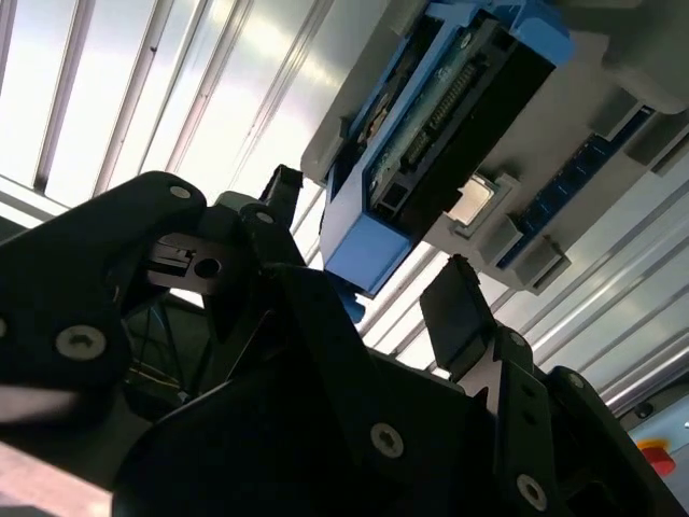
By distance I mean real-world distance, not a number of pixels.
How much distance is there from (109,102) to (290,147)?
12.3 centimetres

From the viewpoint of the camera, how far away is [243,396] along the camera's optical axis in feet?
0.225

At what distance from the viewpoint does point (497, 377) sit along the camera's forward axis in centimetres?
9.6

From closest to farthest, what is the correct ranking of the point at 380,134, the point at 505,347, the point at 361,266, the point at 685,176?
1. the point at 505,347
2. the point at 361,266
3. the point at 380,134
4. the point at 685,176

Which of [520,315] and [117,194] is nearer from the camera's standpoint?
[117,194]

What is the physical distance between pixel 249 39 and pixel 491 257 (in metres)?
0.217

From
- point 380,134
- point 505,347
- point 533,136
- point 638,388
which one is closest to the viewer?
point 505,347

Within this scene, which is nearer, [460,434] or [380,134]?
[460,434]

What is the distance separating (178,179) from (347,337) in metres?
0.058

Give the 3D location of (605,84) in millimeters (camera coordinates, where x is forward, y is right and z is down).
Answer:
(262, 163, -107)

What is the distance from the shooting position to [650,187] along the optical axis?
0.305 meters

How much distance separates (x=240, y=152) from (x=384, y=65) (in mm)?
114

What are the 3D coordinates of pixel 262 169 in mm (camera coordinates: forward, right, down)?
(305, -57, -62)

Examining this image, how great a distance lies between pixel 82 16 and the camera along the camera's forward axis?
256 mm

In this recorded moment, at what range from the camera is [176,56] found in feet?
0.876

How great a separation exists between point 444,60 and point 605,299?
297 millimetres

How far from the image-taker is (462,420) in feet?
0.284

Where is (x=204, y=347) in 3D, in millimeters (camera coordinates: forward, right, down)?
(1476, -479, 315)

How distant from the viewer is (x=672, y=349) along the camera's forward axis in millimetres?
388

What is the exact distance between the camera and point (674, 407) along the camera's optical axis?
1.241 feet

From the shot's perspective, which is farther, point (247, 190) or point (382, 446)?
point (247, 190)

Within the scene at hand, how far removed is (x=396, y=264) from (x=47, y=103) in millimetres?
275

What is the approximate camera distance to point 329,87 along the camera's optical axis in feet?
0.900
